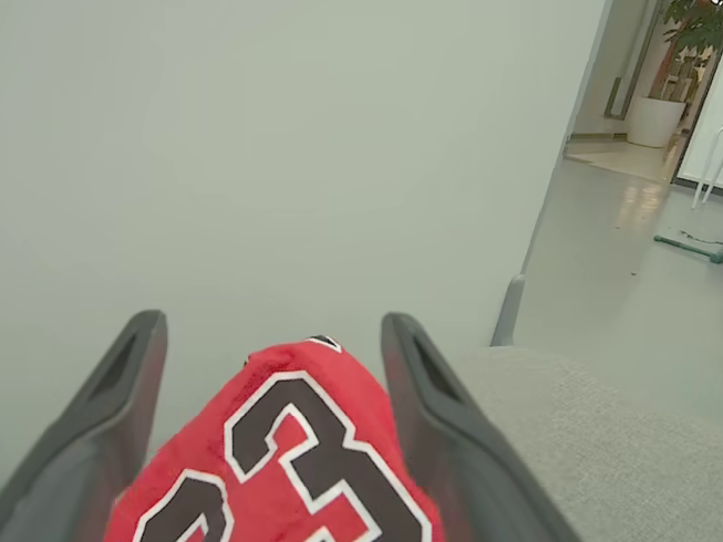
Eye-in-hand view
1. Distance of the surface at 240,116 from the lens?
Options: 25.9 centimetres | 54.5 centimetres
54.5 centimetres
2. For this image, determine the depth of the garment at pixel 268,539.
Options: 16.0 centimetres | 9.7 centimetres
16.0 centimetres
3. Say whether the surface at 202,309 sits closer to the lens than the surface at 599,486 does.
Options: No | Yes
No
